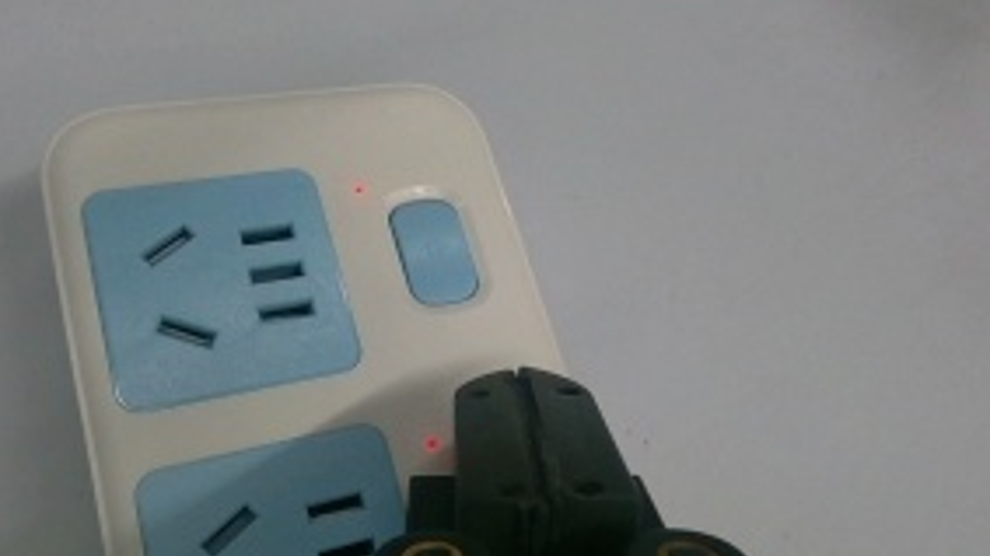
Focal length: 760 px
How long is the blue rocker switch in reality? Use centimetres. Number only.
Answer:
1.7
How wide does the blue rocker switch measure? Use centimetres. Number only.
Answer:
1.2
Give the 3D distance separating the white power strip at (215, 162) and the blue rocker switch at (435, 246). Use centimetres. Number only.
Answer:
3.6
